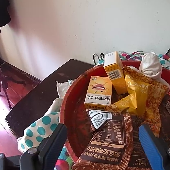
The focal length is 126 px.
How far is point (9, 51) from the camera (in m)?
1.162
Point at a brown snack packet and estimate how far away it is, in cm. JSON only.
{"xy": [107, 146], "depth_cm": 15.0}
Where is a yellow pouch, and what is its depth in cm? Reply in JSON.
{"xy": [135, 97], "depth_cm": 22.1}
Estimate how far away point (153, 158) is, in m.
0.076
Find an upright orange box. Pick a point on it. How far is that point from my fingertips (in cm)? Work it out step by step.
Where the fingertips would meet: at (102, 123), depth ~ 13.1 cm
Upright orange box: at (115, 72), depth ~ 25.5 cm
Forward = object depth - fingertip depth = 25.5 - 13.1 = 12.4 cm
Right of the fingertips ~ 2.6 cm
Down from the fingertips ~ -7.2 cm
Distance = sqrt(forward**2 + right**2 + down**2) = sqrt(12.4**2 + 2.6**2 + (-7.2)**2) = 14.6 cm
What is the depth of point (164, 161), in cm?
6.4
